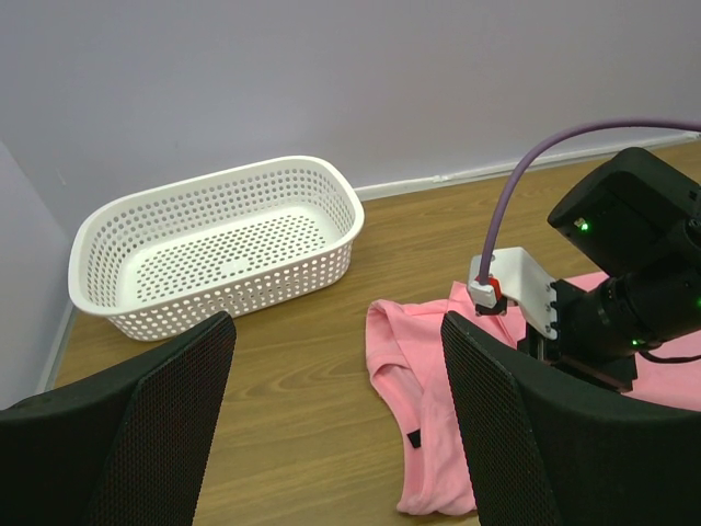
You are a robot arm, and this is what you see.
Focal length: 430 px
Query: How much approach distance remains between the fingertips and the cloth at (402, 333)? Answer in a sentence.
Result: Ignoring sideways offset, the cloth is ahead of the fingertips along the gripper's axis by 6.6 in.
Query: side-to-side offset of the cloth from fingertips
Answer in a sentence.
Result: Measured sideways from the fingers, the position of the cloth is 2.4 in right.
